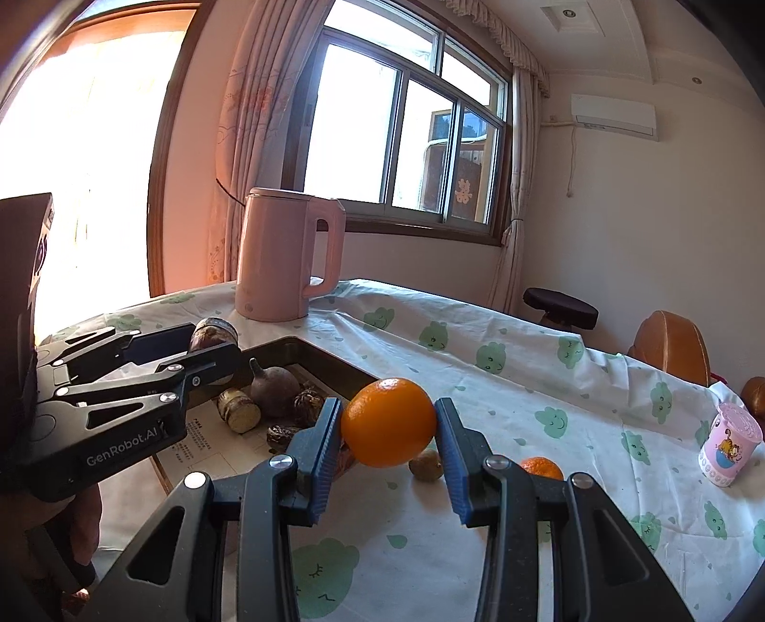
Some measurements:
To grasp the orange @ (388, 422), the gripper must open about 0.036 metres.
